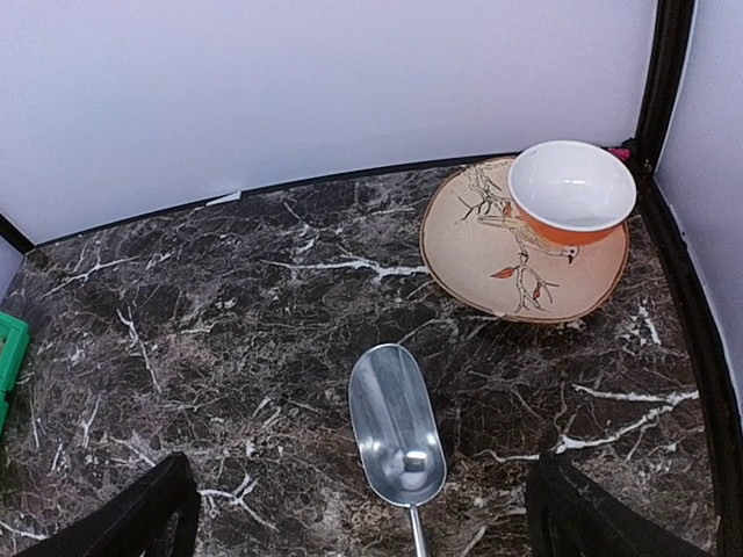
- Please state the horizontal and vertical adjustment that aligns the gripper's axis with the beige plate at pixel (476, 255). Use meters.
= right by 0.106; down by 0.048
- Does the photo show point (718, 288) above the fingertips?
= yes
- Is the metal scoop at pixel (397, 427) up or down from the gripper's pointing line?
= down
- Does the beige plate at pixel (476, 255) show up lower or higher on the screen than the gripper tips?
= higher
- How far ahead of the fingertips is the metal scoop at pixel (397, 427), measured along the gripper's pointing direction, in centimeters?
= 12.9
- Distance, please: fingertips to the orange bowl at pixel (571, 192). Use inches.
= 13.5
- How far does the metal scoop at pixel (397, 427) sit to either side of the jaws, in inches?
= right by 1.0
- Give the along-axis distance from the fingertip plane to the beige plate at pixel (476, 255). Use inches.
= 10.7
